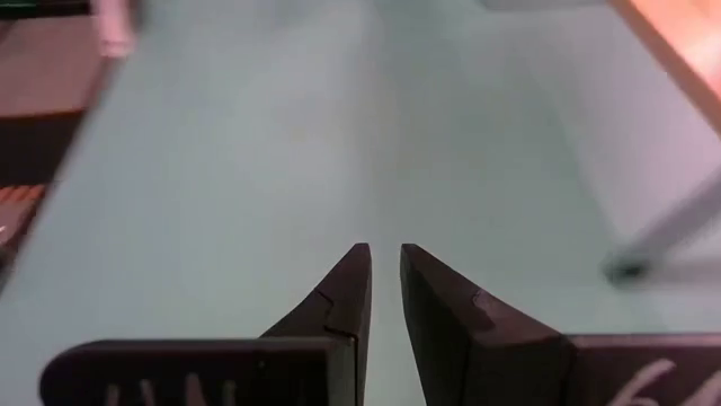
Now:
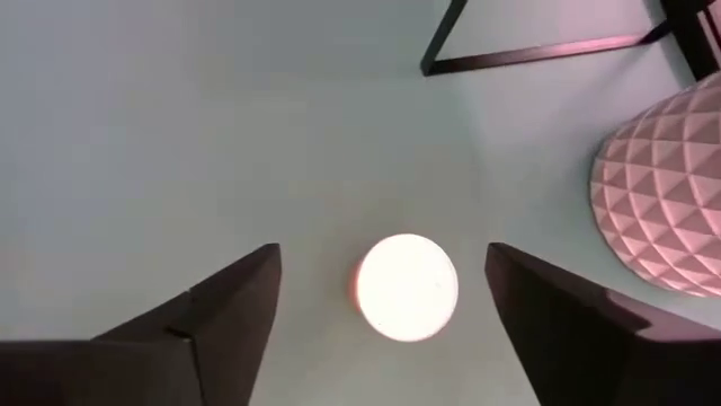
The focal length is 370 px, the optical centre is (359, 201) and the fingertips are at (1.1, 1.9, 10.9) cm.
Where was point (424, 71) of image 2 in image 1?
[607, 277]
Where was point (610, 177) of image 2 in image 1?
out of view
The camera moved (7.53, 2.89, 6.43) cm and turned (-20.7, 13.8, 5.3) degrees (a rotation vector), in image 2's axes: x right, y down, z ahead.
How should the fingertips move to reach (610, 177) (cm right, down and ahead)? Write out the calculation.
Same point in image 1: out of view, so can't triangulate
Depth ≈ 23.2 cm
Right of the camera ≈ 15.9 cm
Down from the camera ≈ -1.5 cm
Offset = (right, down, depth) − fingertips = (15.9, -1.5, 23.2) − (1.1, 1.9, 10.9) = (14.8, -3.4, 12.3) cm
Between the fingers? no
